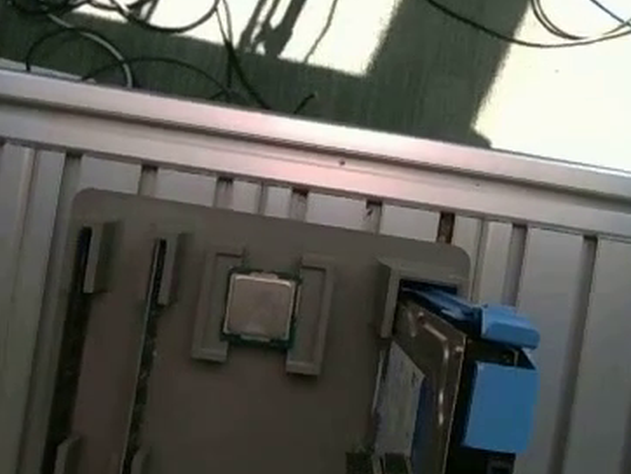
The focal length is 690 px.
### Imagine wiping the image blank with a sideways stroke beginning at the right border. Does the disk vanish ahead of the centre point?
Yes

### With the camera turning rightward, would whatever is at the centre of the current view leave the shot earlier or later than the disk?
Earlier

